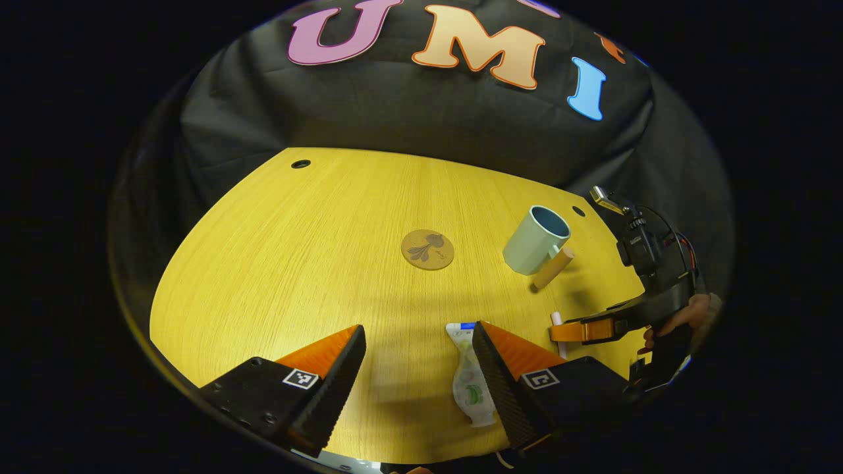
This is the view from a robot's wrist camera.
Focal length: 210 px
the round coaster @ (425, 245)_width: 8.2 cm
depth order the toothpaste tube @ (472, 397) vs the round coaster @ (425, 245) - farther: the round coaster
